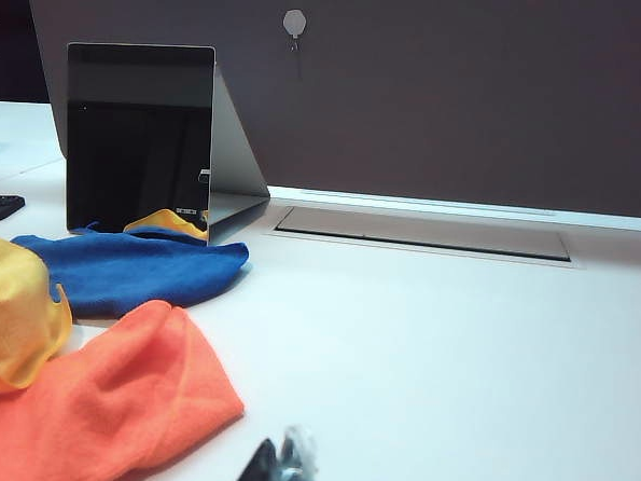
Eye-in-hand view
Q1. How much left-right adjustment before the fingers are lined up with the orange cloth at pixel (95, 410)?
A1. Probably 133 millimetres left.

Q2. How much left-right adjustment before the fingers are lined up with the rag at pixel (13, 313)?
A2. Probably 221 millimetres left.

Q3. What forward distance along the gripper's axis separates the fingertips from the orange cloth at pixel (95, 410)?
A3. Something like 140 millimetres.

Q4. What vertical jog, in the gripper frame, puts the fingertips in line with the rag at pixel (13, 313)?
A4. The gripper should go 138 millimetres down.

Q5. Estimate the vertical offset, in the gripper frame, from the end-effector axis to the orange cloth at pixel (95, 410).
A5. Move the gripper 152 millimetres down.

